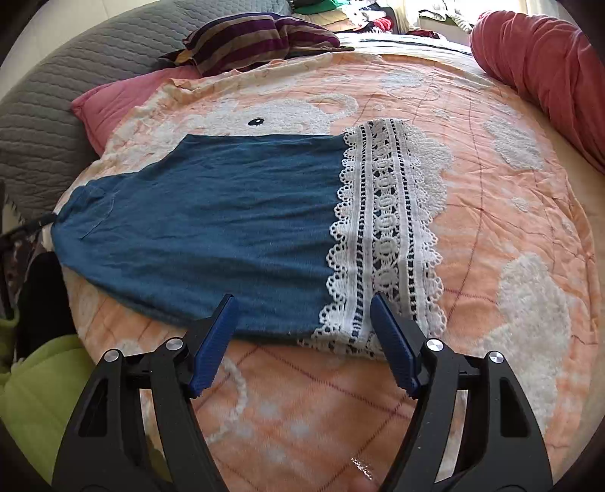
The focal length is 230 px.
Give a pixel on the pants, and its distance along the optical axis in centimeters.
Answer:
(212, 227), 17.4 centimeters

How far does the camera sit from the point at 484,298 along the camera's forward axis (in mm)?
103

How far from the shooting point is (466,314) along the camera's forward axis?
3.99 inches

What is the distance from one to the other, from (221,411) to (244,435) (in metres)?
0.019

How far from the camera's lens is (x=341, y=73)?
423mm

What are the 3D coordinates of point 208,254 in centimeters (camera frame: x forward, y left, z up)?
(15.1, 6.4, -0.9)

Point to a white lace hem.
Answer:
[386, 235]

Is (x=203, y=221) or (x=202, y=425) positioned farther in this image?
(x=203, y=221)

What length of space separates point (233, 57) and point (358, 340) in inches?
33.62

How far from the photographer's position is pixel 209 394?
0.102 m

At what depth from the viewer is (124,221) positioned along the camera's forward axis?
222 millimetres

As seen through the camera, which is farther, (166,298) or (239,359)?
(166,298)

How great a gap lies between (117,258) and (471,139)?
0.419 m

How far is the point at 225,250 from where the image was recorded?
15.2 cm

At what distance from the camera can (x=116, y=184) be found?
0.290 meters

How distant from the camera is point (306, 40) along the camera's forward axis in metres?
0.617

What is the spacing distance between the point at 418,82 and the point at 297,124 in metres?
0.287

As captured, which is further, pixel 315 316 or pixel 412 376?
pixel 315 316

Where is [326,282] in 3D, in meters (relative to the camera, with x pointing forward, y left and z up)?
(0.126, -0.013, -0.022)

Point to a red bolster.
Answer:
(545, 72)
